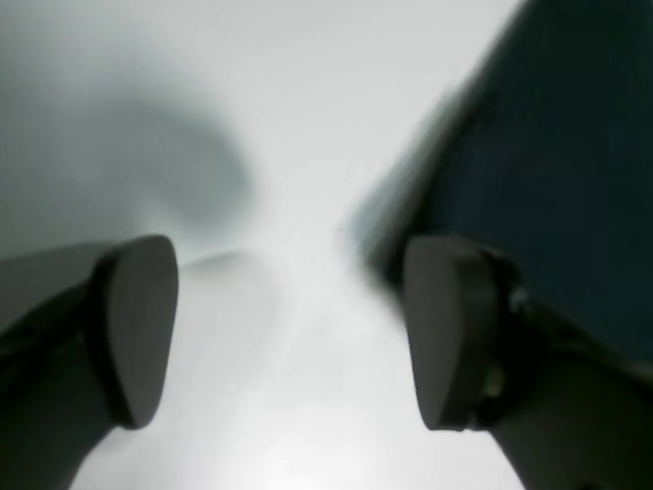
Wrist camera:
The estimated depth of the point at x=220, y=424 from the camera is 0.14 m.
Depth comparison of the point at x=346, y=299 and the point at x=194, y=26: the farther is the point at x=346, y=299.
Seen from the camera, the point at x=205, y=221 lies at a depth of 0.14 m.
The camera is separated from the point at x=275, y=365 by 0.15 m.
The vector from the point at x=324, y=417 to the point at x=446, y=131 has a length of 0.13 m.
